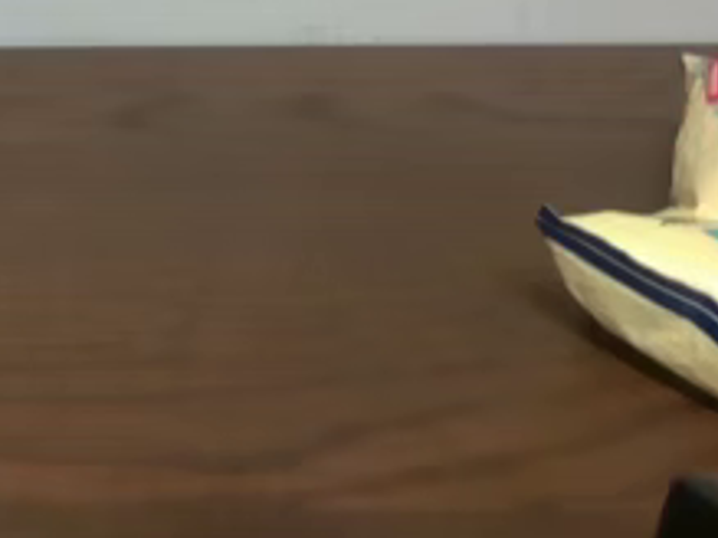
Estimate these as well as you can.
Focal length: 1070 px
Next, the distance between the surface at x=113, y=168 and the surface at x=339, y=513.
8.6 in.
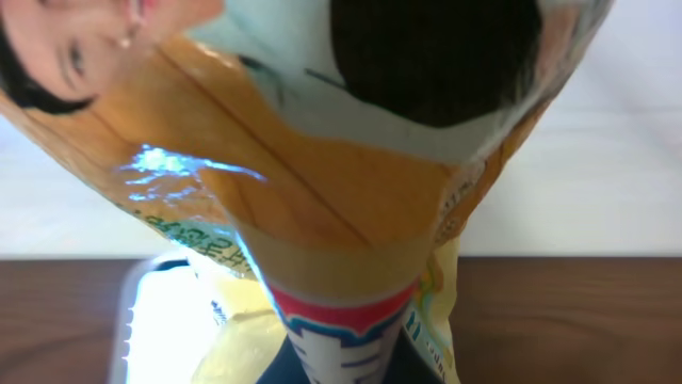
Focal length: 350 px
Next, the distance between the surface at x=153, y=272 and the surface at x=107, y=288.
5.4 in.
